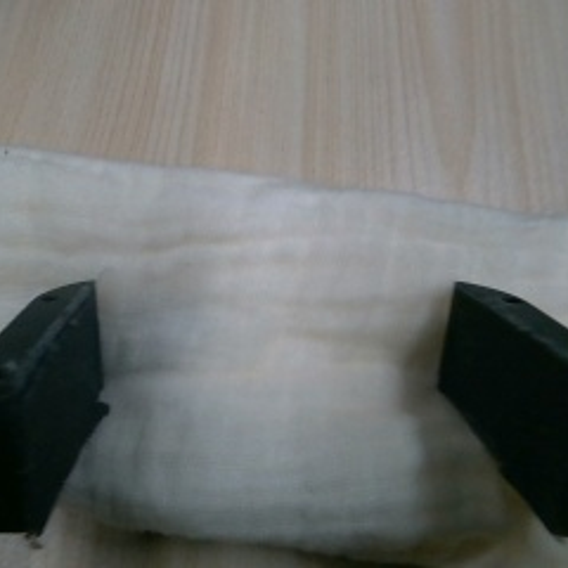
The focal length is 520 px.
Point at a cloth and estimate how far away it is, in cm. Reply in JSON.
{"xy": [280, 439], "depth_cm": 10.4}
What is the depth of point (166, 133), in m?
0.13
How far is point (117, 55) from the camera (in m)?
0.14
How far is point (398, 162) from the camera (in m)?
0.13
